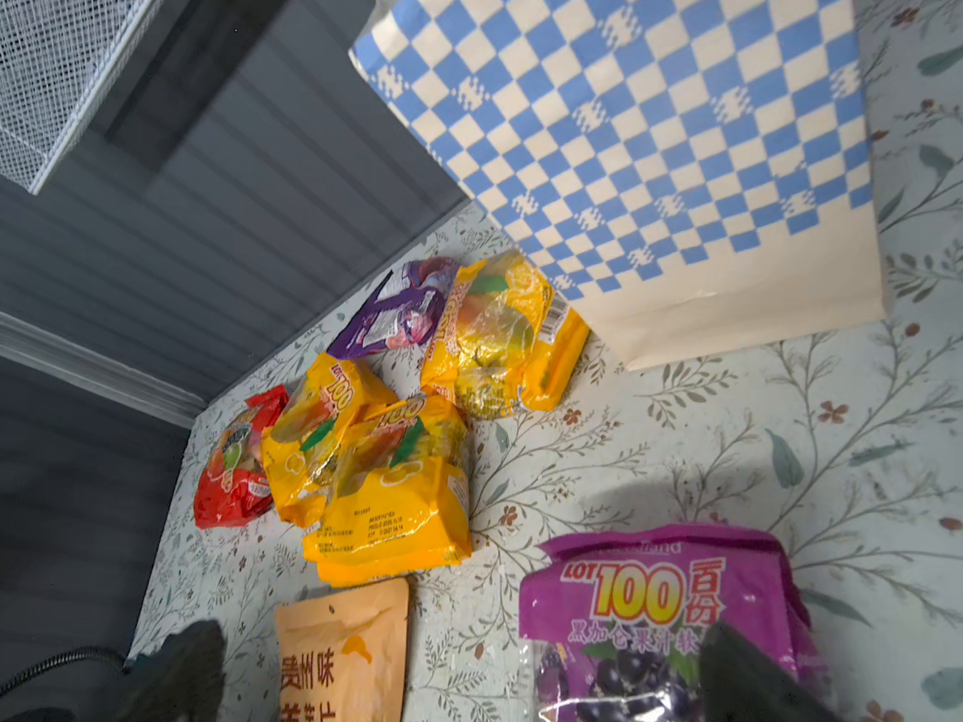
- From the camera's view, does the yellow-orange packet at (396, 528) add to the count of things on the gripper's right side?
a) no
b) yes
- a
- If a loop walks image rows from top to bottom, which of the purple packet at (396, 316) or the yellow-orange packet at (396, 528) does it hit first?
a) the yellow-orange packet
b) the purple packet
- b
